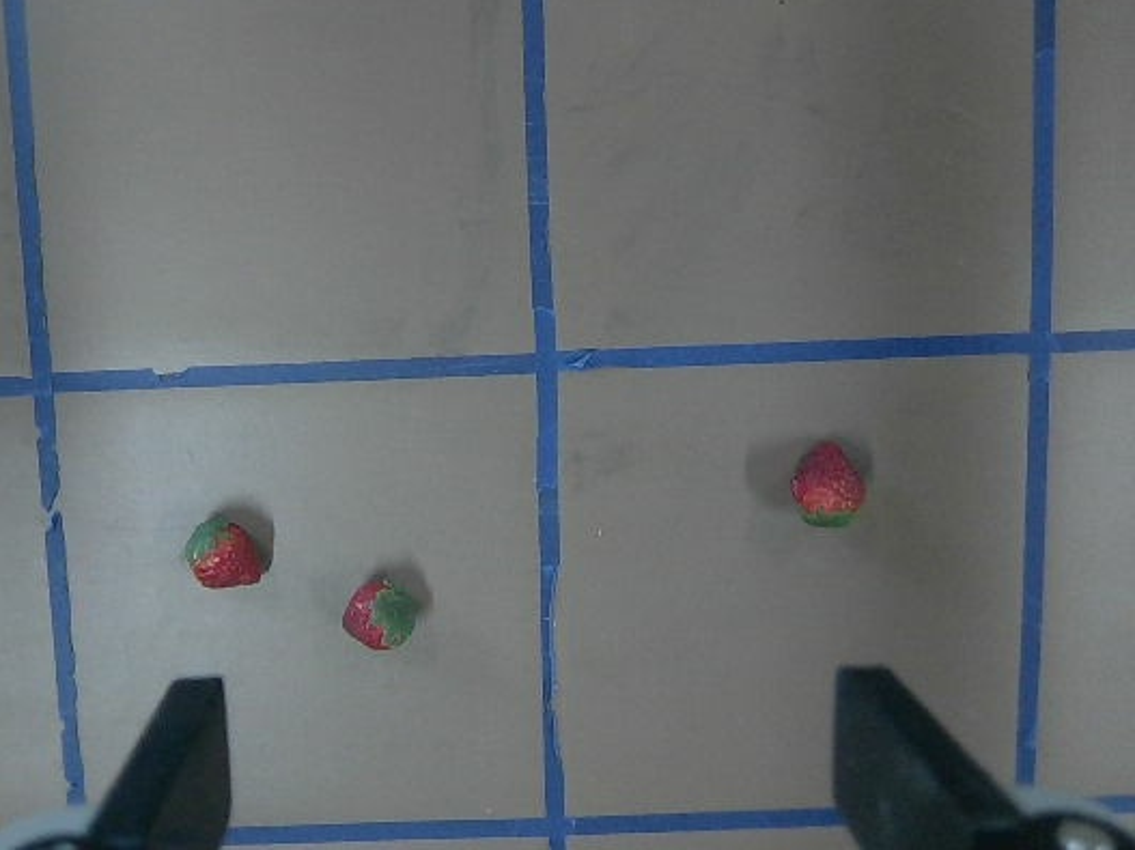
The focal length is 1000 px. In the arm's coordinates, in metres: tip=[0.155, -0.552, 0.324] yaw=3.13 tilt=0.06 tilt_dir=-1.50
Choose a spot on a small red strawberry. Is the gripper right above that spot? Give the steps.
Small red strawberry: pixel (830, 493)
Spot straight below the gripper: (485, 427)
Error right in the image ≈ 0.156 m
Error up in the image ≈ -0.032 m
Image right, in the arm's axes = (cos(yaw), sin(yaw)) = (cos(3.13), sin(3.13)) = (-1.000, 0.012)
Image up, in the arm's axes = (-sin(yaw), cos(yaw)) = (-0.012, -1.000)
Move = error right × image right + error up × image up = 0.156 × (-1.000, 0.012) + (-0.032) × (-0.012, -1.000) = (-0.156, 0.034) m
New position = tip + move = (0.155, -0.552) + (-0.156, 0.034) = (-0.001, -0.518) m
Distance to move = √((-0.156)² + 0.034²) = 0.160 m
Lined up (within 0.02 m)? 0.160 ≥ 0.02, so no
